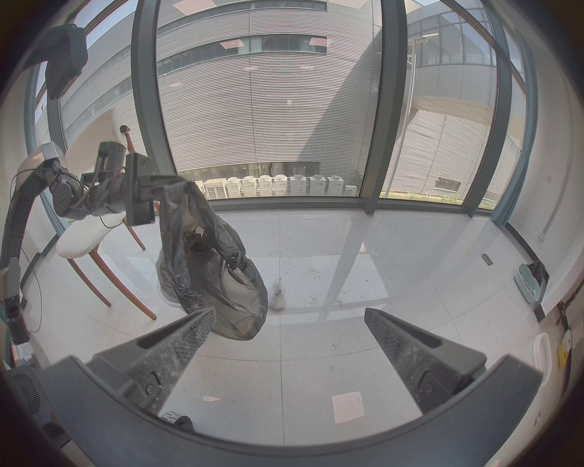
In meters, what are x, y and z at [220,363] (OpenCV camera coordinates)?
(-0.247, 0.453, 0.419)

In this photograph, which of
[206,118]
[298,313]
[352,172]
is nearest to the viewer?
[298,313]

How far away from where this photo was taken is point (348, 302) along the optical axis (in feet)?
1.980

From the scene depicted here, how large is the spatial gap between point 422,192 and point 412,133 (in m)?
0.580

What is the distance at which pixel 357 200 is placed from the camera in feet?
3.708

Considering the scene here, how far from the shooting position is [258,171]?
1012mm

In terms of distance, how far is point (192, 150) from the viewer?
0.866 meters

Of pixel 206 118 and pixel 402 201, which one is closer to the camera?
pixel 206 118

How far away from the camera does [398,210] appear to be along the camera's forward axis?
114.9 centimetres

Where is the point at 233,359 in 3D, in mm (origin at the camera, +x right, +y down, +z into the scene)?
(-203, 441, 434)

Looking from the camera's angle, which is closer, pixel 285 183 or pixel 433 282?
pixel 433 282

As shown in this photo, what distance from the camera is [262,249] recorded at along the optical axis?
0.819 m

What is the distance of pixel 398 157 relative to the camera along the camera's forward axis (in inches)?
37.52

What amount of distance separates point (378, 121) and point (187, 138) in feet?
4.047

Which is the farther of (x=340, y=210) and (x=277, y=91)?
(x=340, y=210)

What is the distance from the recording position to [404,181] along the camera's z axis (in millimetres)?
1089

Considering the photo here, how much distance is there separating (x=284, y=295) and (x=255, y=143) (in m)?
0.886

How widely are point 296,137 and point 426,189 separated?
1.252 m

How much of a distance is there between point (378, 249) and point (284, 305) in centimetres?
60.7

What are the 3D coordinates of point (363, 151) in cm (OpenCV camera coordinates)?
(50.0, -56.5, 96.0)

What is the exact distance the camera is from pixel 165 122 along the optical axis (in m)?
0.711

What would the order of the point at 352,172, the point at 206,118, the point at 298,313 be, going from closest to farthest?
the point at 298,313, the point at 206,118, the point at 352,172

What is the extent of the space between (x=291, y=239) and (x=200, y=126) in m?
0.903
